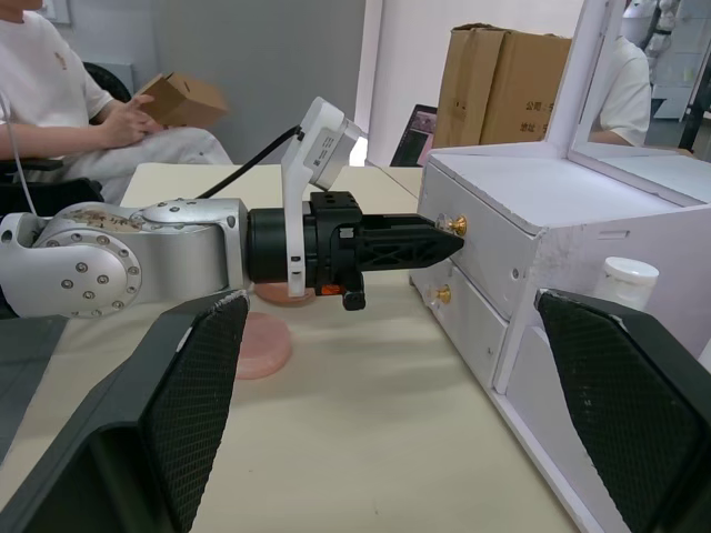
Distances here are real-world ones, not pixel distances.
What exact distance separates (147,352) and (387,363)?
245 mm

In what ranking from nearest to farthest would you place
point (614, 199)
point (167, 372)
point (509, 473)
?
point (167, 372) → point (509, 473) → point (614, 199)

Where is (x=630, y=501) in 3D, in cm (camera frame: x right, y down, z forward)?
(4.5, 3.9, 7.1)

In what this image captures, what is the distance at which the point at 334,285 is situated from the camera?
0.281 meters

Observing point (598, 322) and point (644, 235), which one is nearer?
point (598, 322)

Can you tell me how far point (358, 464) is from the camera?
226mm

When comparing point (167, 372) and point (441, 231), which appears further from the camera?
point (441, 231)

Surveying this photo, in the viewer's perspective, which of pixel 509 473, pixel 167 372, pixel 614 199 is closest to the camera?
pixel 167 372

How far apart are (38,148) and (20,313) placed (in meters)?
0.962

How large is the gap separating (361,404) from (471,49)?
55.6cm

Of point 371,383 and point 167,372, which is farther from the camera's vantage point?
point 371,383

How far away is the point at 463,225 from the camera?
0.293m

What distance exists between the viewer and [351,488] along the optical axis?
21.3 cm

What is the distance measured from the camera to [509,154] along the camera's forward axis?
0.368 meters

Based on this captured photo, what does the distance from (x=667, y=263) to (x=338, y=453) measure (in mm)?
217

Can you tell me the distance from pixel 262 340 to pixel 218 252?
0.077m

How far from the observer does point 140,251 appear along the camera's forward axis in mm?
235

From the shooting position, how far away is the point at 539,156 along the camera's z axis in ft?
1.225

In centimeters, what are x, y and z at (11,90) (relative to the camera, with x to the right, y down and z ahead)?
(-77.5, -38.9, 96.4)

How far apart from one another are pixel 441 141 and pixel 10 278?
2.052 feet

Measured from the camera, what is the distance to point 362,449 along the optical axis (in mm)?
234

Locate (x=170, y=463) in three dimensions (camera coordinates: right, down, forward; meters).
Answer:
(-0.027, 0.029, 0.063)

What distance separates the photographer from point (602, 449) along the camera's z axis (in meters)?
0.078
